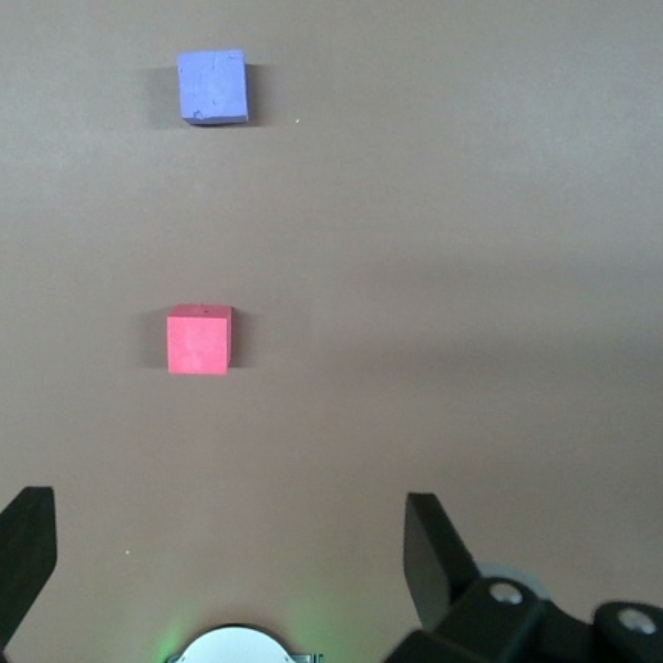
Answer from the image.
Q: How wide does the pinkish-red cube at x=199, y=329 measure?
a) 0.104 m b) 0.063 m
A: b
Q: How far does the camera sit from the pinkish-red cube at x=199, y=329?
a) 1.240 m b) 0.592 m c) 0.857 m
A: b
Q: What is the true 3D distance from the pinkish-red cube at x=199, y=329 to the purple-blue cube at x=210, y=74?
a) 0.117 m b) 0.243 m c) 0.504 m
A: b
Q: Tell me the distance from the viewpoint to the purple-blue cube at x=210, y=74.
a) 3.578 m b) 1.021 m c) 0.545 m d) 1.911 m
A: c
